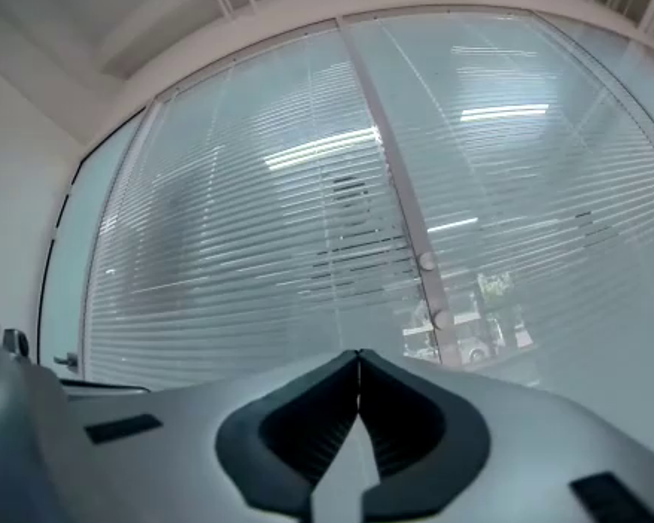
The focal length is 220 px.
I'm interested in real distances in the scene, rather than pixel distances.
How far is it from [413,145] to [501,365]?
19.05 inches

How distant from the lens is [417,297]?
14.52 inches

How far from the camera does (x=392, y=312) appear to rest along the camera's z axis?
0.377m

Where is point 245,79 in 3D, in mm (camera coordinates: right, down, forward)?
(-374, -763, 777)

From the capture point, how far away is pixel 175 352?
19.32 inches

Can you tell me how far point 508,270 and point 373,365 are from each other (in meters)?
0.378

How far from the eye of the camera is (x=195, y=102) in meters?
0.847

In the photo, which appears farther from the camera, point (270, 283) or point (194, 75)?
point (194, 75)

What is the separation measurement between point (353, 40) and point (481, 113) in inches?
25.60

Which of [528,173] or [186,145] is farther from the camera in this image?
[186,145]

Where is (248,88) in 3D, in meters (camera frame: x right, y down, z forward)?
(-0.334, -0.676, 0.740)

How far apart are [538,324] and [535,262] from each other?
0.114 meters

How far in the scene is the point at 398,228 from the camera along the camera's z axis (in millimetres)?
413

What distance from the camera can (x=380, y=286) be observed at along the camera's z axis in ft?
1.298

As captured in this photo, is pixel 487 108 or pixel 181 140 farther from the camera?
pixel 181 140

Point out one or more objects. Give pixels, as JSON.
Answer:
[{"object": "blinds", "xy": [580, 207]}]

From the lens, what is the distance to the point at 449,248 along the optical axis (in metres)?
0.370

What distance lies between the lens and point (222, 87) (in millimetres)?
816
